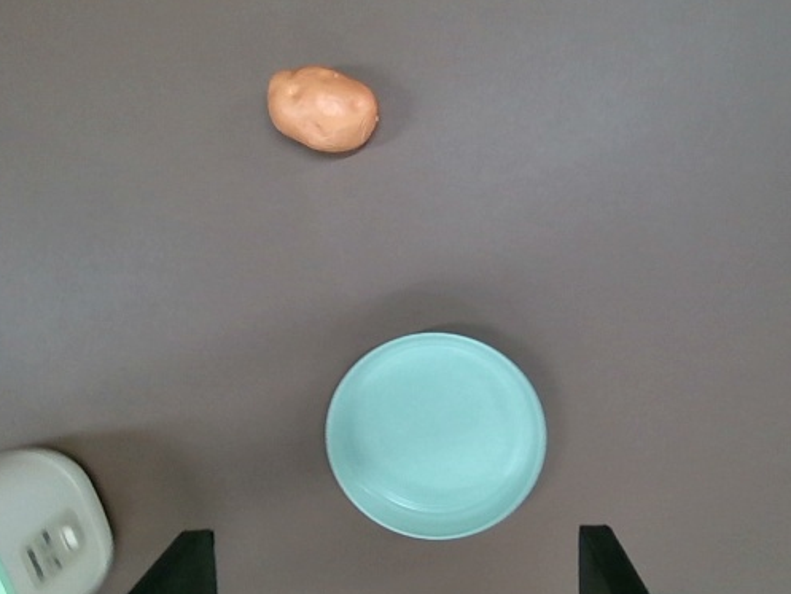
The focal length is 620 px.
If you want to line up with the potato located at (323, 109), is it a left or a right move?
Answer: Confirmed: left.
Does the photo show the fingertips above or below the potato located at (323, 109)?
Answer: In the photo, the fingertips are below the potato located at (323, 109).
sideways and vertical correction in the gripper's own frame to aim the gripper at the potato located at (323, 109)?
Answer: The gripper should go 8.6 centimeters left and 16.9 centimeters up.
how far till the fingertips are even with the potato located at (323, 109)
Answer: Approximately 35.8 centimeters.
